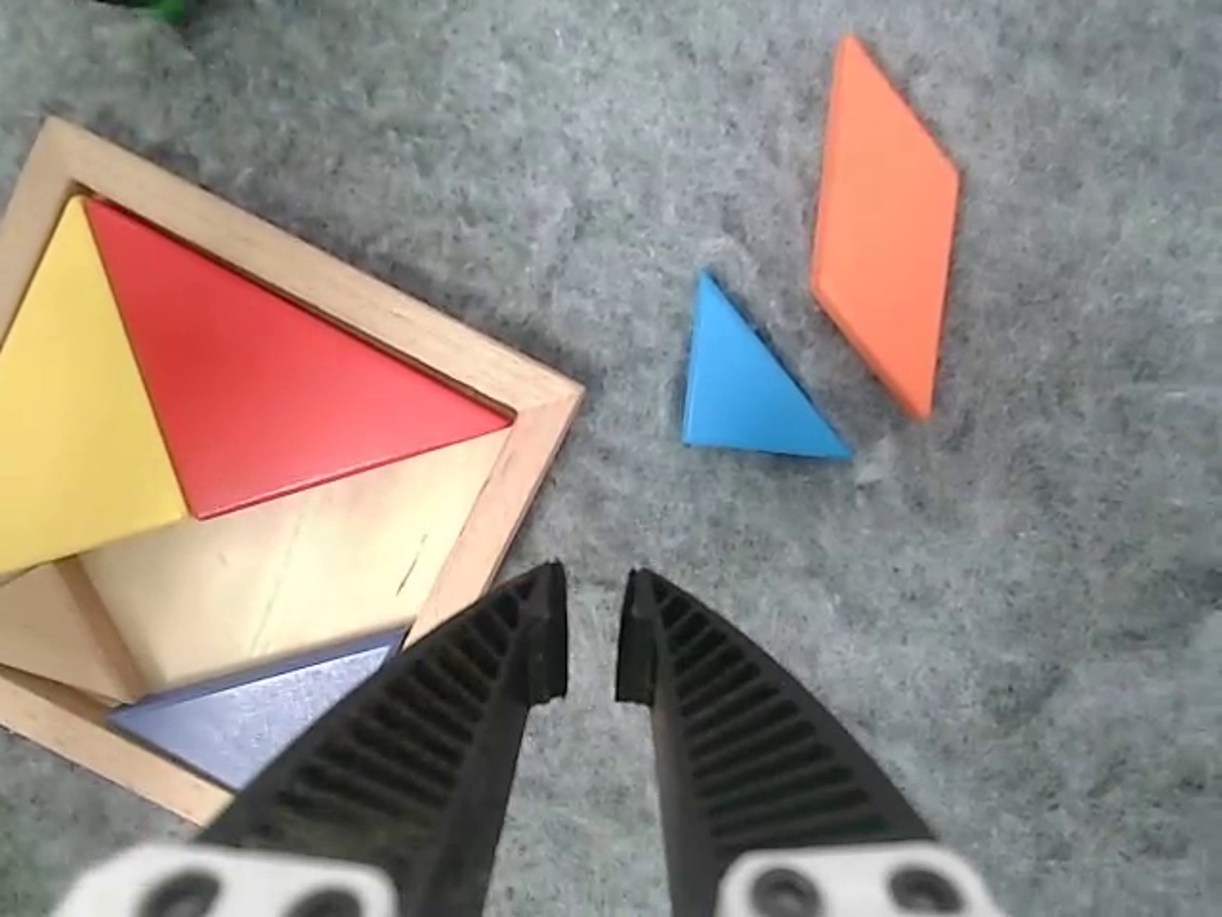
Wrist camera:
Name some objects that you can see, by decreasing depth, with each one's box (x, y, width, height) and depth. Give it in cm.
1. blue triangle block: [109, 629, 296, 162]; 18.0 cm
2. wooden triangle block: [0, 558, 149, 145]; 17.9 cm
3. wooden puzzle tray: [0, 118, 582, 703]; 17.4 cm
4. yellow triangle block: [0, 199, 187, 372]; 17.3 cm
5. red triangle block: [86, 201, 422, 317]; 17.2 cm
6. blue triangle block: [684, 271, 169, 189]; 17.1 cm
7. orange parallelogram block: [811, 36, 148, 382]; 16.6 cm

